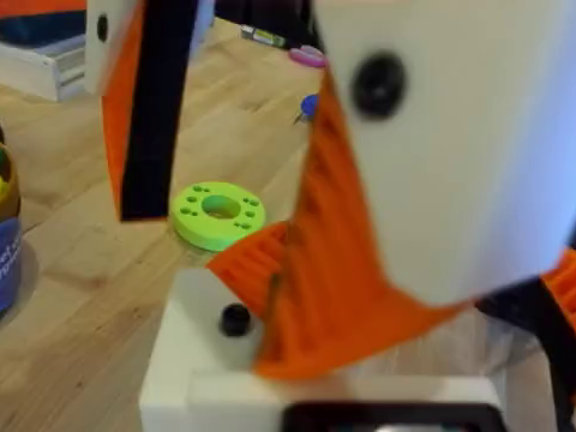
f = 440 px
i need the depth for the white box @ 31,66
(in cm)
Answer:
52.4 cm
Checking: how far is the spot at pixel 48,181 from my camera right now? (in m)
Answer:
0.424 m
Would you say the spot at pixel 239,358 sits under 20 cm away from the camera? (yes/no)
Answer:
yes
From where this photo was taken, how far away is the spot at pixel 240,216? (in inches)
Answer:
16.3 in
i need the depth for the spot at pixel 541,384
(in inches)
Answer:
14.0 in
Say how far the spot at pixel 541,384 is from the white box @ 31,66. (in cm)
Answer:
62.6 cm
